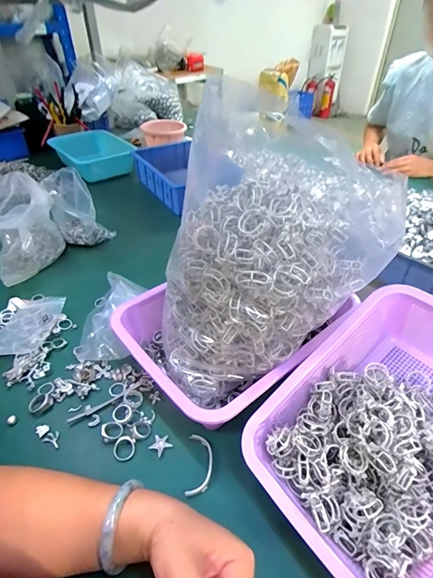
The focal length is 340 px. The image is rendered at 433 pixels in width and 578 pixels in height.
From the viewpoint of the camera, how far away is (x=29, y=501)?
0.959 feet

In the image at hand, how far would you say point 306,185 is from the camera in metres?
0.895

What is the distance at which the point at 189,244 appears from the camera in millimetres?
340

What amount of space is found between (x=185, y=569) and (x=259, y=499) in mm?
137

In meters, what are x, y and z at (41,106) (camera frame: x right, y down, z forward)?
(-0.593, -0.617, 1.165)

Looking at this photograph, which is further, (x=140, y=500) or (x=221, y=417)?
(x=221, y=417)

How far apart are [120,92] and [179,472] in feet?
4.594

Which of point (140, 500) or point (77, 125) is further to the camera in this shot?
point (77, 125)

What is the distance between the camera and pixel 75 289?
66.6 cm

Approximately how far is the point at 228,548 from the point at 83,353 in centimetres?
32.5

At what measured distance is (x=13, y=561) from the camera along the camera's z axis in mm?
269

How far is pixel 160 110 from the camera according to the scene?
1405 millimetres

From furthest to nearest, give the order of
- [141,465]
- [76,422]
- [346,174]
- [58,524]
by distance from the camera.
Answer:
[346,174]
[76,422]
[141,465]
[58,524]

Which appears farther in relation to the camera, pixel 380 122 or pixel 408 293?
pixel 380 122

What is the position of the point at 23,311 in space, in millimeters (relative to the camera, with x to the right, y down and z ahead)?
(-312, 36, 559)

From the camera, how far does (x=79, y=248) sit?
0.724 m

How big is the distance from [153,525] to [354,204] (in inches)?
29.89

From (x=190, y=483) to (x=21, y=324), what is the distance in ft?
1.184

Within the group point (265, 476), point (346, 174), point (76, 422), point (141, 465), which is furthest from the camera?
point (346, 174)

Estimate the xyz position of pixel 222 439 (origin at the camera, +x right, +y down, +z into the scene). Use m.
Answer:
(0.007, 0.177, 0.406)

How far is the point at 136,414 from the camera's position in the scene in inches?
16.91

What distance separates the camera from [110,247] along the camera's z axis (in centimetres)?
74.1

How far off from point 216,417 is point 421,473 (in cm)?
19.4
